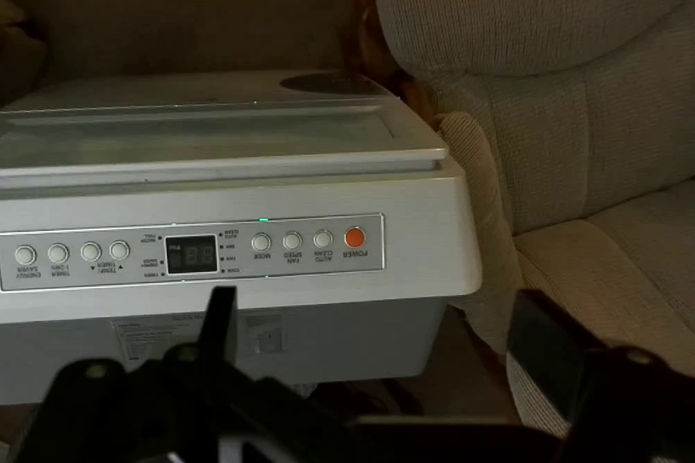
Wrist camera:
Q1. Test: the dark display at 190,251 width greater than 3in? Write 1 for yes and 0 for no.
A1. 0

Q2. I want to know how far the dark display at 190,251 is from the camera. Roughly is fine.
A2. Around 16in.

